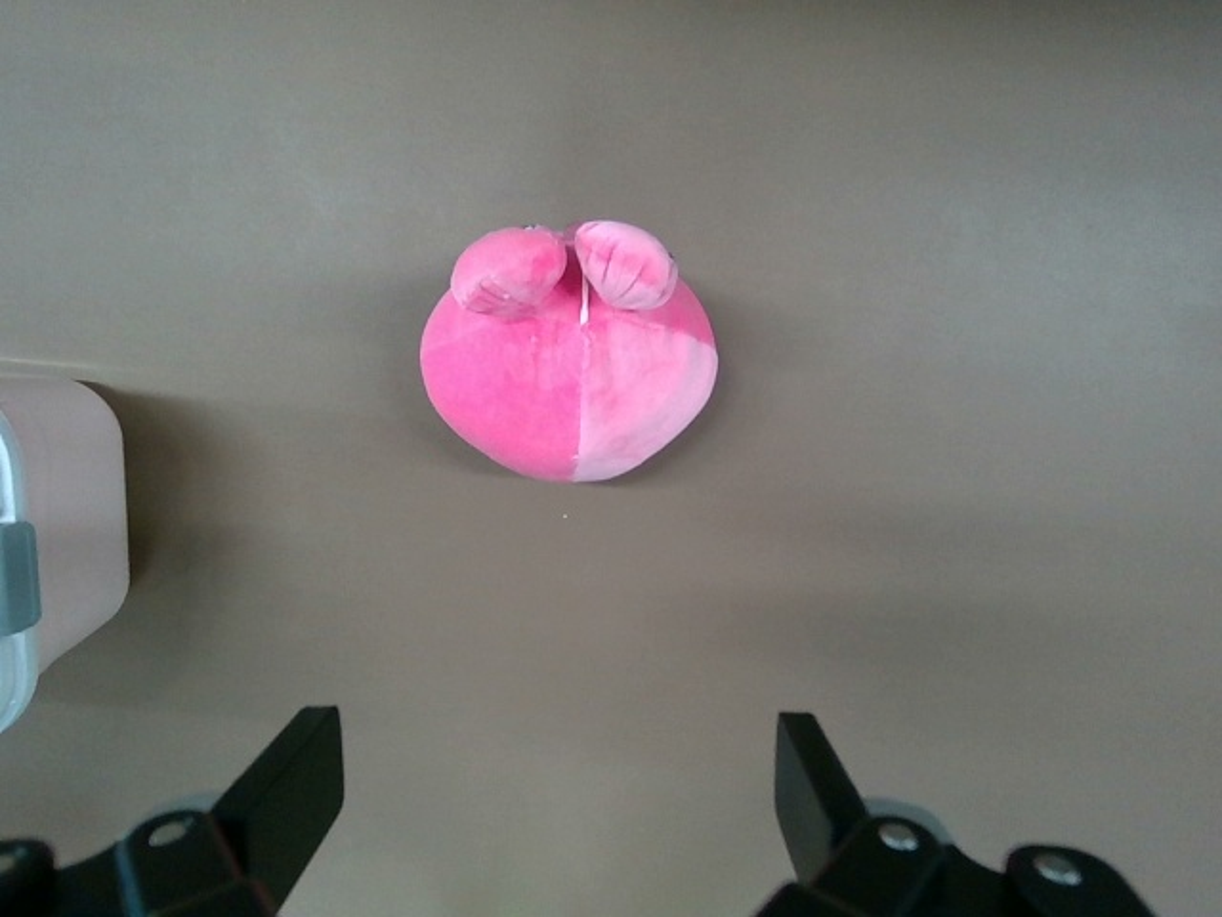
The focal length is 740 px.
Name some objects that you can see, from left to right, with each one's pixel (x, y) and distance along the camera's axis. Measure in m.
white plastic container: [63, 543], 0.469 m
pink plush toy: [577, 354], 0.404 m

